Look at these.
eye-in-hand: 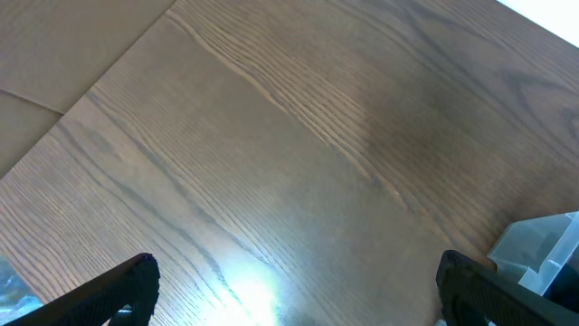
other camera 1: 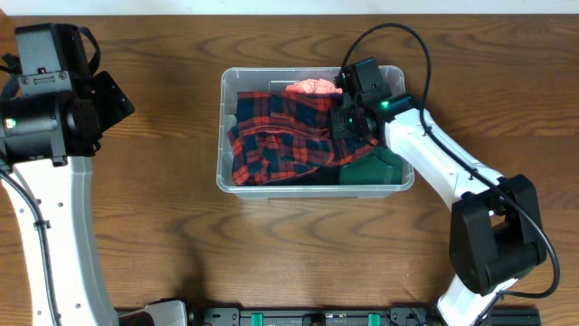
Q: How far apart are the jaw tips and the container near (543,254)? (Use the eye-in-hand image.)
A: about 0.308 meters
